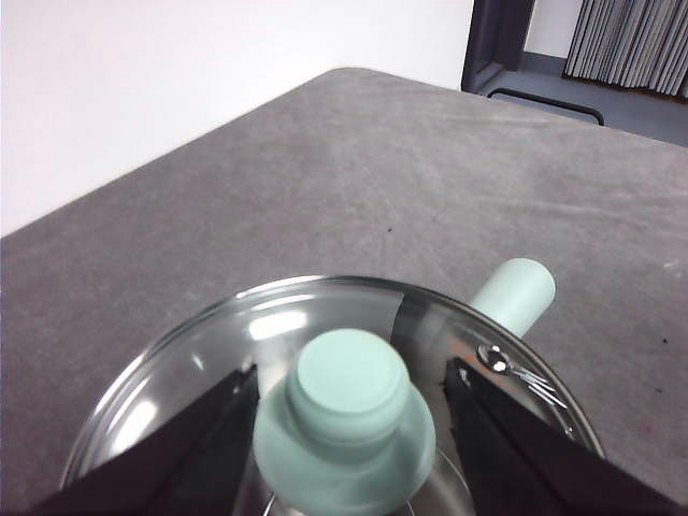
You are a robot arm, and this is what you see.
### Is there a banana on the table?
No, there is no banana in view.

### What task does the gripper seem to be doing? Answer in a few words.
Grasping a lid's knob

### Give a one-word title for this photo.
Lid

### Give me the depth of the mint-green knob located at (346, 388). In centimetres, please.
11.8

